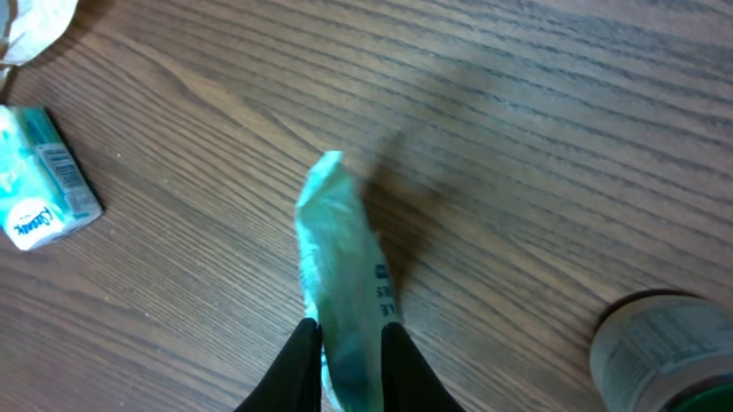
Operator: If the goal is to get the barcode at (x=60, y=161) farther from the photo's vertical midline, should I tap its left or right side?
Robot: Right
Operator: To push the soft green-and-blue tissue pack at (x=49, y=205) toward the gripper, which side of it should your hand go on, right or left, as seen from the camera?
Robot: Left
